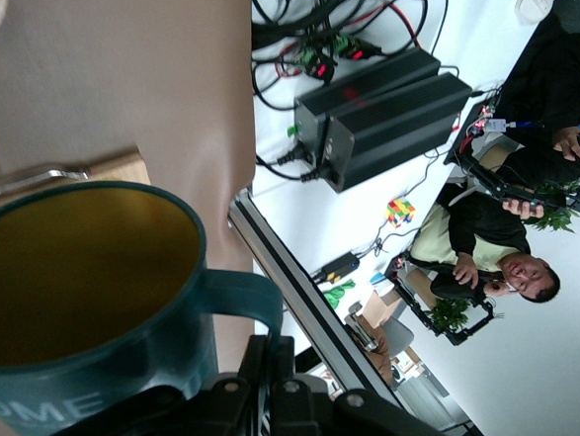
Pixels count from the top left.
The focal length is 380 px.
**Question:** Give me the range from the camera to the spot at (x=367, y=305). Give it in m.
**Answer:** Approximately 1.72 meters.

**Question:** The black box at (x=380, y=115) is how far from the camera, in m?
**Answer:** Approximately 0.54 meters.

